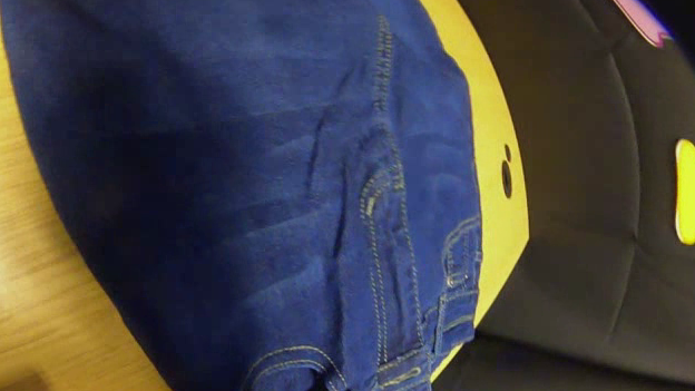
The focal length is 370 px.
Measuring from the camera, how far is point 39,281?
71mm

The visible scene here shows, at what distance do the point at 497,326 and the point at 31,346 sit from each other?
0.752 meters

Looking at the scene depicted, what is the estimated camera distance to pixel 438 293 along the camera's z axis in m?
0.223

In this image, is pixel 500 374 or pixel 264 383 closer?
pixel 264 383

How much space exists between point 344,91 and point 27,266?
0.149 meters

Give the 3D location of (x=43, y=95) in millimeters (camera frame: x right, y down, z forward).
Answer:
(-80, -39, 71)

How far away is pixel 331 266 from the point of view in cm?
13.7

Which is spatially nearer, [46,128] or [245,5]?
[46,128]

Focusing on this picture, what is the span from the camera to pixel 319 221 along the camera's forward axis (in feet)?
0.449

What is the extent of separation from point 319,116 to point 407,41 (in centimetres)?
13.1

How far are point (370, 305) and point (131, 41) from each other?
147 millimetres

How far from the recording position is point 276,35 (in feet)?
0.447

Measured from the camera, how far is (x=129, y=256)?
8.4 centimetres

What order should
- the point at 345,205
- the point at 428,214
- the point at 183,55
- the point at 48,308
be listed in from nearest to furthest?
the point at 48,308 → the point at 183,55 → the point at 345,205 → the point at 428,214

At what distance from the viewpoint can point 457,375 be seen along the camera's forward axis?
23.32 inches

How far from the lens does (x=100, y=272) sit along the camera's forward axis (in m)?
0.078

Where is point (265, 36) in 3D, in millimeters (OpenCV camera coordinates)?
(-26, -75, 132)

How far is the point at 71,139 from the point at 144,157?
2.3 centimetres

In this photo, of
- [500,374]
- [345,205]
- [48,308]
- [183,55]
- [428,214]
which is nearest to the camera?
[48,308]

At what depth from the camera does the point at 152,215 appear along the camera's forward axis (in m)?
0.091

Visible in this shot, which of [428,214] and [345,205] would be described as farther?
[428,214]

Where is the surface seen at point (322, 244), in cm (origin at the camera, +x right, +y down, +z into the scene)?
(-0.9, 2.1, 13.6)

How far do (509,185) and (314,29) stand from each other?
38.1 cm
